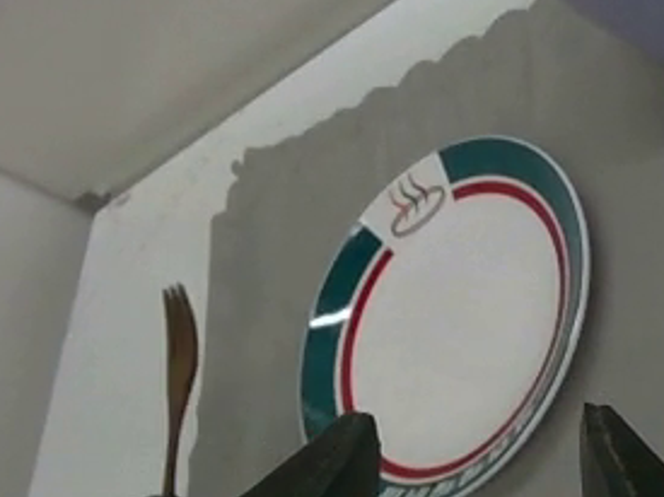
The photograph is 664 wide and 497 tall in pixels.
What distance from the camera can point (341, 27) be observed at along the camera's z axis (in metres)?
0.73

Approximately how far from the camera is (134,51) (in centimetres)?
81.8

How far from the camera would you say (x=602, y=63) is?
0.47m

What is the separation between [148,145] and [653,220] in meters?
0.61

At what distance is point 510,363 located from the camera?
0.44 m

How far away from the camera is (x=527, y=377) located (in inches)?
16.99

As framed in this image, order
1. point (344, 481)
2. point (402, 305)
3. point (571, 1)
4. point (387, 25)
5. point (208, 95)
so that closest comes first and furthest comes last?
1. point (344, 481)
2. point (571, 1)
3. point (402, 305)
4. point (387, 25)
5. point (208, 95)

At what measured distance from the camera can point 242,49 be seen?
79.7 centimetres

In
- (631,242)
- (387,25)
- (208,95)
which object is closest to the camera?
(631,242)

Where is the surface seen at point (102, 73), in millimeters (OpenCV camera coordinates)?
(-185, -144, 850)

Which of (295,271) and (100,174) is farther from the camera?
(100,174)

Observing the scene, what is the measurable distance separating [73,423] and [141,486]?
0.492 feet

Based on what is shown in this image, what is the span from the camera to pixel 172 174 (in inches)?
34.24

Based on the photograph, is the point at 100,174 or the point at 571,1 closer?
the point at 571,1

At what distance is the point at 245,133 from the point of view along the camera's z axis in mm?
792

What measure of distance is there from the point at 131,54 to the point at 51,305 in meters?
0.30

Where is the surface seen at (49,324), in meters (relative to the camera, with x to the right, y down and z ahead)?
(-0.270, 0.076, 0.994)

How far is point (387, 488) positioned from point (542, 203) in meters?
0.16

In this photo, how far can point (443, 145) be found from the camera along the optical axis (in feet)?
1.80

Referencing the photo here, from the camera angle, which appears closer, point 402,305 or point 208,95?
point 402,305

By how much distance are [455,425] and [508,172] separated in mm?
132

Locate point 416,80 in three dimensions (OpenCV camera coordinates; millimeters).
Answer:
(53, -102, 589)

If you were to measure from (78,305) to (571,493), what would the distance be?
624 mm
